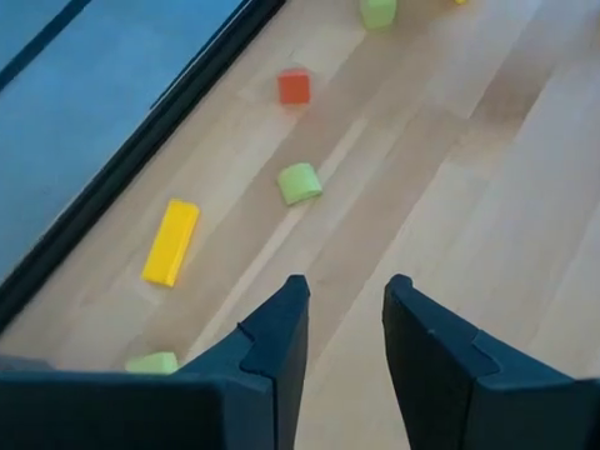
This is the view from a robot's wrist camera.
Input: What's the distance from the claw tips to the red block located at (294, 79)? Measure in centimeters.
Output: approx. 32.9 centimeters
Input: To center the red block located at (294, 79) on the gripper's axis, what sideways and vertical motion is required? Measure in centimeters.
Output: left by 2.4 centimeters / up by 5.9 centimeters
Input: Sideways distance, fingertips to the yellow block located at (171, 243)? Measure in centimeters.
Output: left by 13.2 centimeters
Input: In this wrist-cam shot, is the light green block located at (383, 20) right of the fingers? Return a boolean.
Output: true
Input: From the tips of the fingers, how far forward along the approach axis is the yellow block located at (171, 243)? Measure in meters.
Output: approx. 0.239 meters
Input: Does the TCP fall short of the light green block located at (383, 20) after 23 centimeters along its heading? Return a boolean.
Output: true
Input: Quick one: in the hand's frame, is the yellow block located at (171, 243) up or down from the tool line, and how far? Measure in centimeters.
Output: down by 7.9 centimeters
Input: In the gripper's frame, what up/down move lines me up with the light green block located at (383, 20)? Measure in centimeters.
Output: up by 12.1 centimeters
